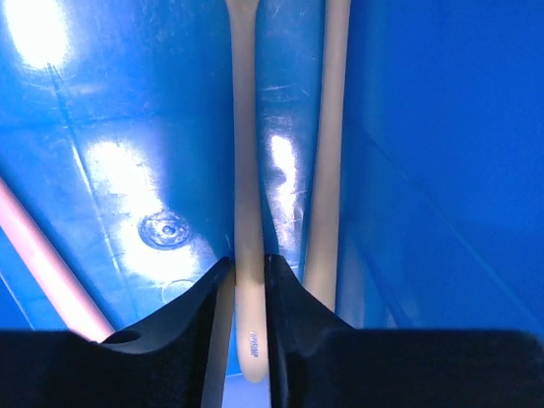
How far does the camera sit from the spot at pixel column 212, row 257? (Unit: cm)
14.4 cm
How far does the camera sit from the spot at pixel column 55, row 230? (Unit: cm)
12.8 cm
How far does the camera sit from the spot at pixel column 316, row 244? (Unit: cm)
14.1 cm
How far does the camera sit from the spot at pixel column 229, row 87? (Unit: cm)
11.2 cm
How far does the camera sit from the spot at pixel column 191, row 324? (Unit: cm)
7.9 cm
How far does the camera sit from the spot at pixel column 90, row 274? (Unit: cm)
14.0 cm
